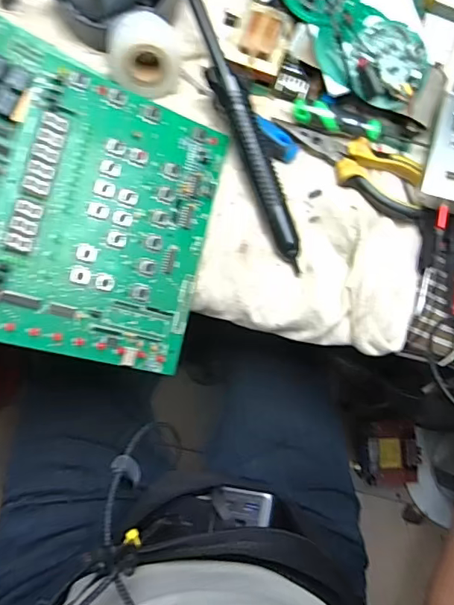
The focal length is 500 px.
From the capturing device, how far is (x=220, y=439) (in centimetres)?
61.6

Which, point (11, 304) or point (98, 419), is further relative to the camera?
point (98, 419)

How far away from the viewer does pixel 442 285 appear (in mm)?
452

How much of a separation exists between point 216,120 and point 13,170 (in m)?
0.183

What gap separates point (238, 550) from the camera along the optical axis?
15.64 inches

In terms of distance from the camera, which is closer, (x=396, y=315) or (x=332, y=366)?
(x=396, y=315)

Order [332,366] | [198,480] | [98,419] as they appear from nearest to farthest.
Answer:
[198,480]
[98,419]
[332,366]

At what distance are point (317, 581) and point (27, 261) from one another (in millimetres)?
346

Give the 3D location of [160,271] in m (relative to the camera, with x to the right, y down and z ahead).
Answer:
(-0.054, -0.026, 0.421)

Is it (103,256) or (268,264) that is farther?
(268,264)

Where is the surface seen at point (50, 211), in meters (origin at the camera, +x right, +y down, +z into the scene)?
(-0.131, -0.069, 0.386)

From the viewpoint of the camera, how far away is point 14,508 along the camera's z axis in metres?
0.537

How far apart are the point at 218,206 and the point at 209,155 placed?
4.5 cm

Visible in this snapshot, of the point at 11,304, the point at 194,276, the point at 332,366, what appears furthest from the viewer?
the point at 332,366

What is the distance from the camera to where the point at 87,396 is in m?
0.588

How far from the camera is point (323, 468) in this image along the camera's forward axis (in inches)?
21.61

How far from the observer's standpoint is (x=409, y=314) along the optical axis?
450 mm

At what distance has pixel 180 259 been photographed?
0.431 metres

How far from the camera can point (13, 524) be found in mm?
531

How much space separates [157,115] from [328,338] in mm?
244

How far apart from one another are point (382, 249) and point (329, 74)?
16.0cm

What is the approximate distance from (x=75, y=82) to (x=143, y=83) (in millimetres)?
66

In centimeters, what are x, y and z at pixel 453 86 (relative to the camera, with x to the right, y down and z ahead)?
(20.9, -20.0, 44.2)
